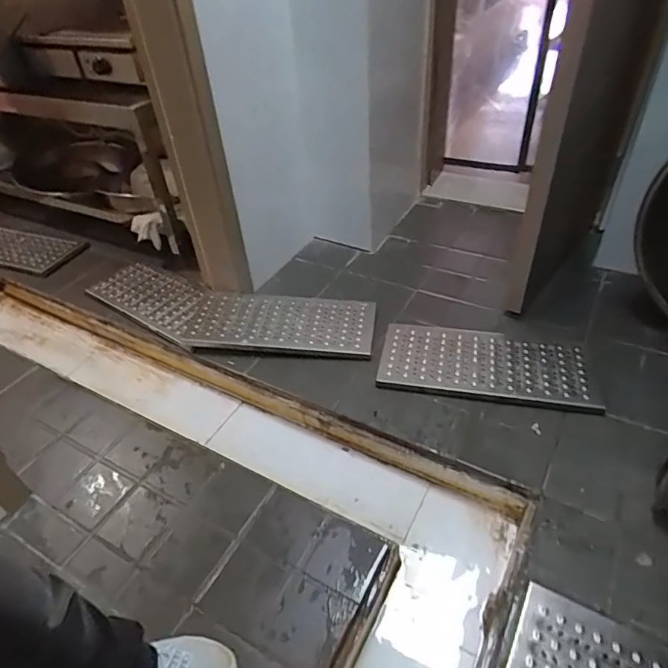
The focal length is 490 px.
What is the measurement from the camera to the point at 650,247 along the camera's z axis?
140.1 cm

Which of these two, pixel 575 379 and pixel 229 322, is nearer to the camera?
pixel 575 379

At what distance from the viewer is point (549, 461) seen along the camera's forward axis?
109.8 centimetres

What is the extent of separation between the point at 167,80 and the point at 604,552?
149.3cm

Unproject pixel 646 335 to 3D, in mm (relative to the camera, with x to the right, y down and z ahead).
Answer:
(833, 3, 1296)

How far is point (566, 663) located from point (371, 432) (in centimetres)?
59.2

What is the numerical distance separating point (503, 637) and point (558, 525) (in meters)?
0.26

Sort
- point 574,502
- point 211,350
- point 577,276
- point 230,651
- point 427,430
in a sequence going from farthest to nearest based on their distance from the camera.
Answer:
point 577,276
point 211,350
point 427,430
point 574,502
point 230,651

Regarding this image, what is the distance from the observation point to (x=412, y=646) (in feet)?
3.13

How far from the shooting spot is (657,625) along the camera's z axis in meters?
0.86

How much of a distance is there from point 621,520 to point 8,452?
141.7cm

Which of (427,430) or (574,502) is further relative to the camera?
(427,430)

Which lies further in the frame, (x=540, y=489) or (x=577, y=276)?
(x=577, y=276)

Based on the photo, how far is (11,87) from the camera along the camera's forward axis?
5.205 ft

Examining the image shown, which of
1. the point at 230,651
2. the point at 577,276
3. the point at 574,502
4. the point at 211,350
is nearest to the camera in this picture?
the point at 230,651

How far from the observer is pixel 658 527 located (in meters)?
0.94

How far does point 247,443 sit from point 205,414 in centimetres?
17.3

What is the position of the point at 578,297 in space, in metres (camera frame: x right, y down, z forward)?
(0.763, -0.115, 1.521)

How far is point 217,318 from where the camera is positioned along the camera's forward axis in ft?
4.97

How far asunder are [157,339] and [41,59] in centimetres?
98.4

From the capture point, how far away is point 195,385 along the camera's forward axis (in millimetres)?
1512

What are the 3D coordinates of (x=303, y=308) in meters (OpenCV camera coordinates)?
(-0.098, -0.081, 1.536)

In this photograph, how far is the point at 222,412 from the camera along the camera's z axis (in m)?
1.45
